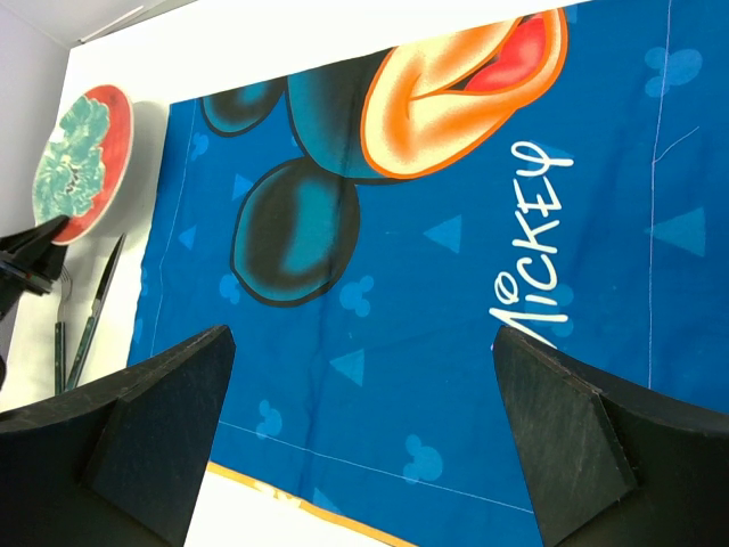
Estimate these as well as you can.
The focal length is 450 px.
range offset the spot at pixel (228,277) behind the placemat near (456,285) = 127 mm
the plate near (80,165) distance from lens = 596 mm
depth reading for the spot at pixel (478,337) = 331 mm
lens-to-spot at pixel (605,127) distance = 310 mm
the spot at pixel (658,466) observed depth = 64 mm
the spot at pixel (522,156) vs the spot at pixel (109,94) nearer = the spot at pixel (522,156)
the spot at pixel (262,66) distance from lens = 504 mm
